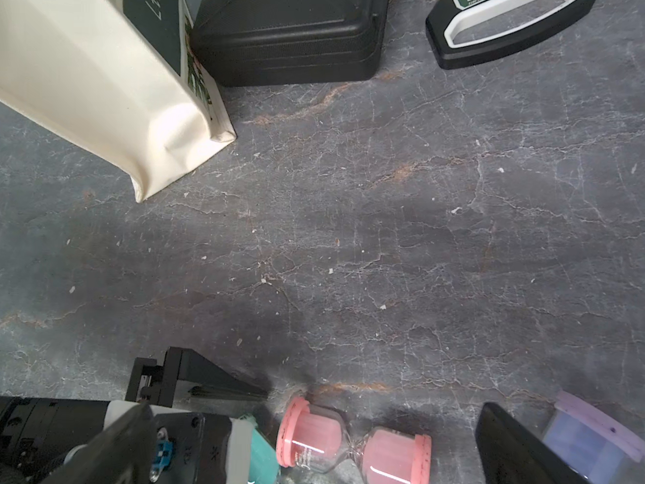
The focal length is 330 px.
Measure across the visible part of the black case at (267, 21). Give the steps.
Actual span: about 18.9 cm
Endpoints: (195, 21), (384, 21)
Span in the image = 384 - 195 = 189 px
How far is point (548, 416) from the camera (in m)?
0.217
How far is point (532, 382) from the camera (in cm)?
22.4
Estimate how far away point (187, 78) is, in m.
0.306
